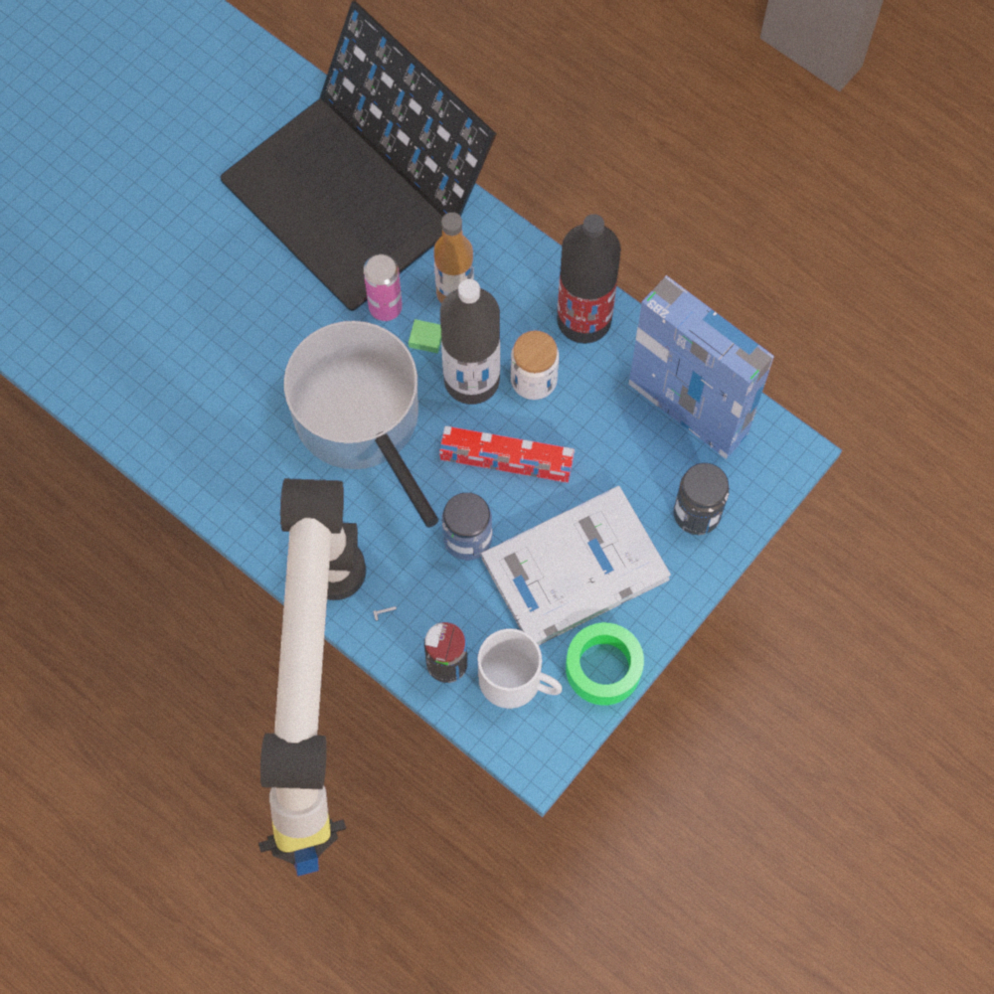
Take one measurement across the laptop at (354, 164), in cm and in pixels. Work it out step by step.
True span: about 36.2 cm
Edge pixels: (282, 241), (435, 78)
Span in pixels = sqrt((435 - 282)^2 + (241 - 78)^2) = 224 px
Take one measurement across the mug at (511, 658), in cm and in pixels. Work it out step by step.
True span: about 10.8 cm
Edge pixels: (503, 630), (525, 701)
Span in pixels = sqrt((525 - 503)^2 + (701 - 630)^2) = 74 px
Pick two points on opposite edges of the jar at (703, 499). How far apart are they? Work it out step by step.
True span: about 7.1 cm
Edge pixels: (678, 491), (724, 506)
Span in pixels = sqrt((724 - 678)^2 + (506 - 491)^2) = 48 px
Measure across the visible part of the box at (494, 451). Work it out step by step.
True span: about 20.0 cm
Edge pixels: (442, 442), (571, 465)
Span in pixels = sqrt((571 - 442)^2 + (465 - 442)^2) = 131 px
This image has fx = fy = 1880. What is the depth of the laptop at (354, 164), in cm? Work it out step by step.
Distance from the camera = focal length * true span / span in pixels = 1880 * 36.2 / 224 = 303.8 cm
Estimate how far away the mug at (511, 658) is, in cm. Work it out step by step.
Distance from the camera = focal length * true span / span in pixels = 1880 * 10.8 / 74 = 274.4 cm
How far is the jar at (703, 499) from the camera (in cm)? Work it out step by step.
Distance from the camera = focal length * true span / span in pixels = 1880 * 7.1 / 48 = 278.1 cm
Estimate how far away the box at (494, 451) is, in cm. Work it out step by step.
Distance from the camera = focal length * true span / span in pixels = 1880 * 20.0 / 131 = 287.0 cm
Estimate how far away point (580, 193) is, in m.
3.950
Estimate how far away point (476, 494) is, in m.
2.772
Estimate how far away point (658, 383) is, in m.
2.867
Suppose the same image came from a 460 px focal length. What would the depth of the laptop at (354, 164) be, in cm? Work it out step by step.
Distance from the camera = focal length * true span / span in pixels = 460 * 36.2 / 224 = 74.3 cm
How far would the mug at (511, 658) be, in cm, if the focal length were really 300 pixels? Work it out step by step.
Distance from the camera = focal length * true span / span in pixels = 300 * 10.8 / 74 = 43.8 cm
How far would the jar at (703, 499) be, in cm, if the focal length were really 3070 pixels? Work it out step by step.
Distance from the camera = focal length * true span / span in pixels = 3070 * 7.1 / 48 = 454.1 cm
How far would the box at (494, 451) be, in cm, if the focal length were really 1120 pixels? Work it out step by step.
Distance from the camera = focal length * true span / span in pixels = 1120 * 20.0 / 131 = 171.0 cm
